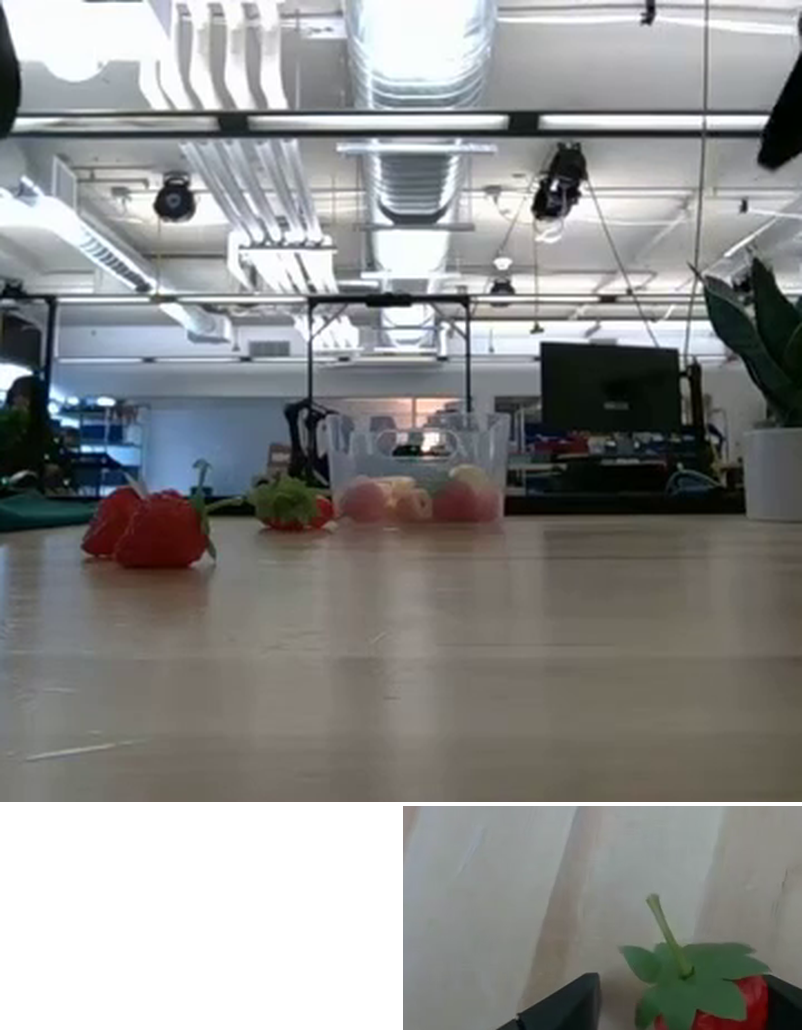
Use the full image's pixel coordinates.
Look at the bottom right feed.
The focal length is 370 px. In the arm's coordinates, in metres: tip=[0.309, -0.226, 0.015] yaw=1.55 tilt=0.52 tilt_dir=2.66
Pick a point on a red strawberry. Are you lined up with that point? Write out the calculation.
Red strawberry: at (712, 1020)
Going straight down, the gripper lands at: (678, 989)
Error right in the picture ≈ 0.002 m
Error up in the picture ≈ -0.007 m
Picture right, in the arm's axes = (cos(yaw), sin(yaw)) = (cos(1.55), sin(1.55)) = (0.021, 1.000)
Picture up, in the arm's axes = (-sin(yaw), cos(yaw)) = (-1.000, 0.021)
Move = error right × picture right + error up × picture up = 0.002 × (0.021, 1.000) + (-0.007) × (-1.000, 0.021) = (0.007, 0.002) m
Target = tip + move = (0.309, -0.226) + (0.007, 0.002) = (0.316, -0.224) m
Distance to move = √(0.007² + 0.002²) = 0.007 m
Lined up (within 0.02 m)? 0.007 < 0.02, so yes
